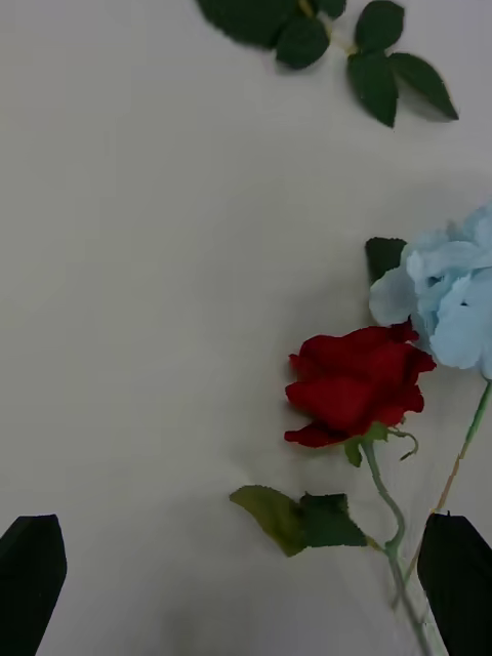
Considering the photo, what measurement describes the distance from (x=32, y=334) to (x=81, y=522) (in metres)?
0.110

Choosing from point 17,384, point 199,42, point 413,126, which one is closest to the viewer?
point 17,384

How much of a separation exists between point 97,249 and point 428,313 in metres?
0.191

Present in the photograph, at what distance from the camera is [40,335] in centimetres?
22.4

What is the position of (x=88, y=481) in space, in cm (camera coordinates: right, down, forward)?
(-8.9, 8.8, 22.9)

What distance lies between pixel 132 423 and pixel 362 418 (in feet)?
0.433

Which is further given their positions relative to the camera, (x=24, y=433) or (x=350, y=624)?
(x=350, y=624)

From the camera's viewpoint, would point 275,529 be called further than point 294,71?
No

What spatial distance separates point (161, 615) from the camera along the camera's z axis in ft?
0.783

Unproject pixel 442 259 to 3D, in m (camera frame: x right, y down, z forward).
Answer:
(0.108, -0.037, 0.218)

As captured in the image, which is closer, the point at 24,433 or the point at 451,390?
the point at 24,433

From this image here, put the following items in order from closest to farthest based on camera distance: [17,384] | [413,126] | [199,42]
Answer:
[17,384] < [199,42] < [413,126]

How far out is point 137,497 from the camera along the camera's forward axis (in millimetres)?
237

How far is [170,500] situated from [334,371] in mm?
126

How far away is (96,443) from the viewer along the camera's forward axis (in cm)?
23.1

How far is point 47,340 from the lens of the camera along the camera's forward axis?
22.5 cm

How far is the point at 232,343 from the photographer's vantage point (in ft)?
0.848

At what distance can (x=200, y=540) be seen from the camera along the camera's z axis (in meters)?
0.248

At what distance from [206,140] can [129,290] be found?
109mm

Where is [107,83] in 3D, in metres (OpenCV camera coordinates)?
(-0.082, -0.148, 0.240)

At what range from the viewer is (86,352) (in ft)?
0.760

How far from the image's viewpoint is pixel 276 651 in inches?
10.23

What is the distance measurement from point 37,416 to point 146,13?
253 mm
